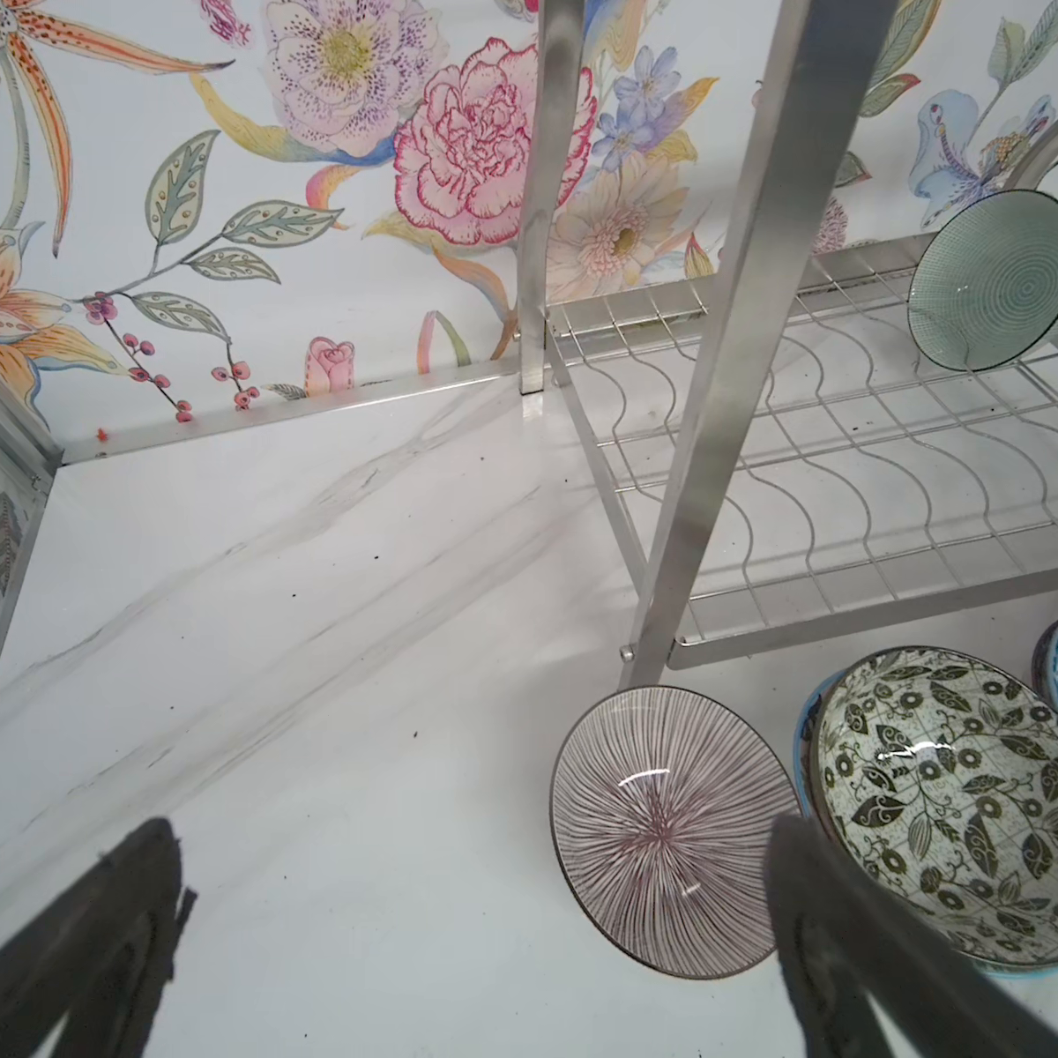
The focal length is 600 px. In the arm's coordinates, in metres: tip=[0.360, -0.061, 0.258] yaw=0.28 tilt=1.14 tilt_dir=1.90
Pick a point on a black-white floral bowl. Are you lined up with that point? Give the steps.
Black-white floral bowl: at (955, 787)
Spot straight below the gripper: (514, 966)
Gap right in the picture ≈ 0.224 m
Gap up in the picture ≈ 0.065 m
Picture right, in the arm's axes = (cos(yaw), sin(yaw)) = (cos(0.28), sin(0.28)) = (0.961, 0.276)
Picture up, in the arm's axes = (-sin(yaw), cos(yaw)) = (-0.276, 0.961)
Move = gap right * picture right + gap up * picture up = 0.224 * (0.961, 0.276) + 0.065 * (-0.276, 0.961) = (0.197, 0.124) m
Target = tip + move = (0.360, -0.061) + (0.197, 0.124) = (0.557, 0.063) m
Length of the move = sqrt(0.197^2 + 0.124^2) = 0.233 m
Lined up (within 0.02 m)? 0.233 >= 0.02, so no
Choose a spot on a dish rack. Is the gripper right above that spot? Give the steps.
Dish rack: at (838, 487)
Spot straight below the gripper: (514, 966)
Gap right in the picture ≈ 0.247 m
Gap up in the picture ≈ 0.263 m
Picture right, in the arm's axes = (cos(yaw), sin(yaw)) = (cos(0.28), sin(0.28)) = (0.961, 0.276)
Picture up, in the arm's axes = (-sin(yaw), cos(yaw)) = (-0.276, 0.961)
Move = gap right * picture right + gap up * picture up = 0.247 * (0.961, 0.276) + 0.263 * (-0.276, 0.961) = (0.165, 0.321) m
Target = tip + move = (0.360, -0.061) + (0.165, 0.321) = (0.525, 0.260) m
Length of the move = sqrt(0.165^2 + 0.321^2) = 0.361 m
Lined up (within 0.02 m)? 0.361 >= 0.02, so no
